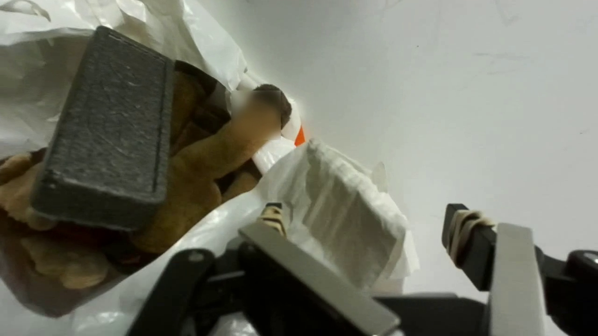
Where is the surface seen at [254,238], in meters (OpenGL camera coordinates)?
(-0.016, -0.024, -0.117)

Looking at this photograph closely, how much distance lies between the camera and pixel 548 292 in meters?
0.09

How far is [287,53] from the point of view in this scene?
0.826 feet

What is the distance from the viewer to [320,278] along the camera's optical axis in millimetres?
91

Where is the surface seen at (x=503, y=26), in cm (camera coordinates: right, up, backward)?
(12.3, 8.7, -20.8)

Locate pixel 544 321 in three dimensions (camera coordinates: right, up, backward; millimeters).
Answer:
(53, -33, -75)

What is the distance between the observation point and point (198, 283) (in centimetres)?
9.5

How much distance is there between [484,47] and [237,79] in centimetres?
16.2

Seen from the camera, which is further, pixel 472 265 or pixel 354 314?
pixel 472 265

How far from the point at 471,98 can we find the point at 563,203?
3.50 inches

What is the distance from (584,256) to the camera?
0.373 feet

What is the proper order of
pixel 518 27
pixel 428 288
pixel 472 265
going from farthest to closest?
pixel 428 288, pixel 518 27, pixel 472 265

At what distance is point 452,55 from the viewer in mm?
220

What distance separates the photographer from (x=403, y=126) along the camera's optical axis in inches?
9.48

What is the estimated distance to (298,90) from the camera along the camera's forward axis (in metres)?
0.26

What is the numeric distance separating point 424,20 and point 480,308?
18.8 centimetres

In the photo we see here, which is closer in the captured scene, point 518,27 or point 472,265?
point 472,265

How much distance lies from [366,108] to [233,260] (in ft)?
0.55

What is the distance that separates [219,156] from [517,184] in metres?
0.19

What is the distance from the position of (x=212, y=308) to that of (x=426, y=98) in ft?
0.62

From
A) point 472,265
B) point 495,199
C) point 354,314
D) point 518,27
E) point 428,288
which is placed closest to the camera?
point 354,314

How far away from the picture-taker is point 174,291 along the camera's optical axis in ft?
0.29
